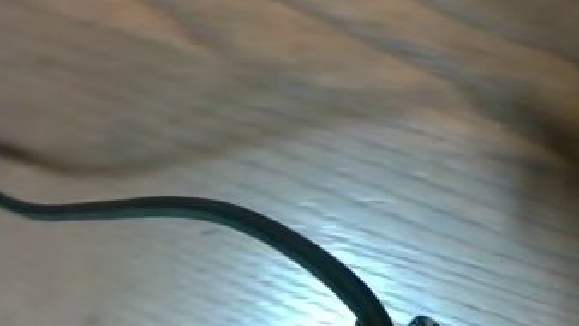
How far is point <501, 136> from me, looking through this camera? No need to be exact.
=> 5 inches
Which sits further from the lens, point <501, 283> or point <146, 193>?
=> Point <146, 193>
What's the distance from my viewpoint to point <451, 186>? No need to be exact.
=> 5 inches
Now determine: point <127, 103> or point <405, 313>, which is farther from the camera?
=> Point <127, 103>
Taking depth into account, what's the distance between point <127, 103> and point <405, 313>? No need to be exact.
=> 4 inches
